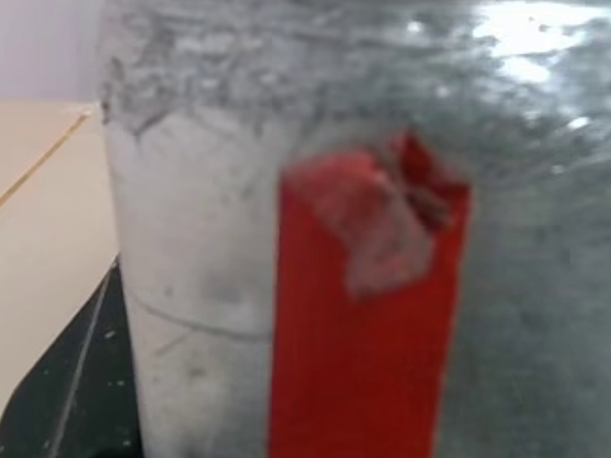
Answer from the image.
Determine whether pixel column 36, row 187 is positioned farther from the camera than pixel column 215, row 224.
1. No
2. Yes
2
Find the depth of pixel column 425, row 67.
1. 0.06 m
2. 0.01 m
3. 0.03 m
1
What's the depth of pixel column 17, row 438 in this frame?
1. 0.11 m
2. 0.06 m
2
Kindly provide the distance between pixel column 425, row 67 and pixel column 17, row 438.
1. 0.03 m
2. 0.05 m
2
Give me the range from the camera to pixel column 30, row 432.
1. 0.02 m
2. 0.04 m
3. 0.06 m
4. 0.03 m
3
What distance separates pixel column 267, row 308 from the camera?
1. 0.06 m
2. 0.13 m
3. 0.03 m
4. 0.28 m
1
